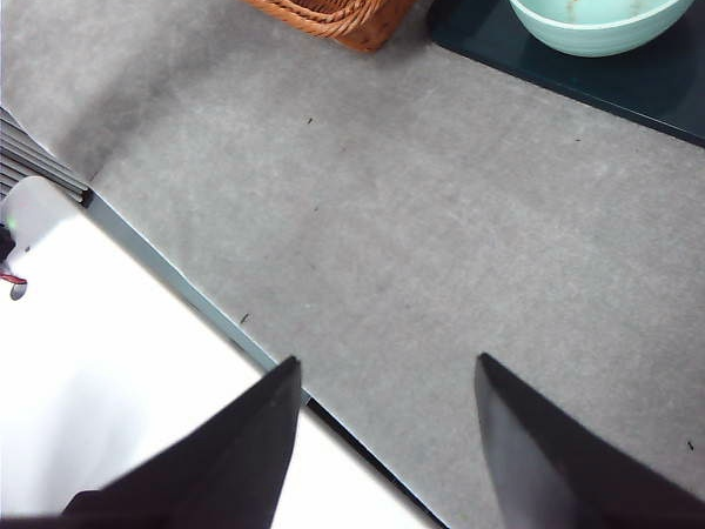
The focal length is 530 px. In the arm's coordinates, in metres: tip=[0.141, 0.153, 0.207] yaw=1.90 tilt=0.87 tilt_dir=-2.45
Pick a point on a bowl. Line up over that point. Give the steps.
Bowl: pixel (599, 5)
Where the gripper would land: (520, 439)
Gap right in the picture ≈ 0.079 m
Gap up in the picture ≈ 0.269 m
Picture right, in the arm's axes = (cos(yaw), sin(yaw)) = (cos(1.90), sin(1.90)) = (-0.323, 0.946)
Picture up, in the arm's axes = (-sin(yaw), cos(yaw)) = (-0.946, -0.323)
Move = gap right × picture right + gap up × picture up = 0.079 × (-0.323, 0.946) + 0.269 × (-0.946, -0.323) = (-0.280, -0.012) m
Goal = tip + move = (0.141, 0.153) + (-0.280, -0.012) = (-0.139, 0.141) m
Length of the move = √((-0.280)² + (-0.012)²) = 0.280 m
Already lined up (within 0.02 m)? 0.280 ≥ 0.02, so no
